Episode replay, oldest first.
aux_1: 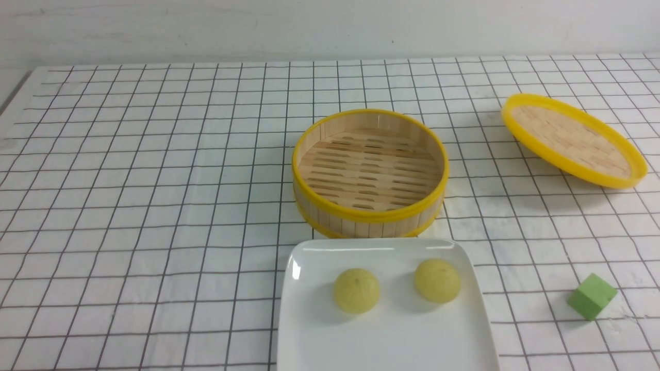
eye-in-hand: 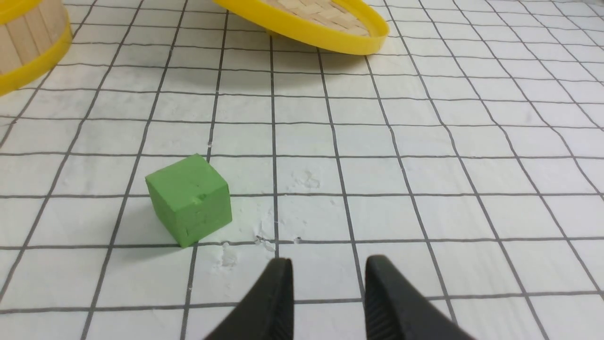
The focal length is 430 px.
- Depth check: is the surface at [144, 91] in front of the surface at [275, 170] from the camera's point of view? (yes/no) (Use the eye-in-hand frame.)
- No
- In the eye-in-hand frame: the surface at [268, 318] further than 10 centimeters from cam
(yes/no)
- No
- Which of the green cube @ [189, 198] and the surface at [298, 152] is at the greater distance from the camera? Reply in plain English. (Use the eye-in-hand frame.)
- Of the green cube @ [189, 198] and the surface at [298, 152], the camera is farther from the surface at [298, 152].
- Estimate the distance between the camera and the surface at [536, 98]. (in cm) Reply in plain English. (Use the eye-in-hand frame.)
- The estimated depth of the surface at [536, 98] from the camera is 39.7 centimeters.
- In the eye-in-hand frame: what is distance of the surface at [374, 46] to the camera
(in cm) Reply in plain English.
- The distance from the camera to the surface at [374, 46] is 40.0 centimeters.
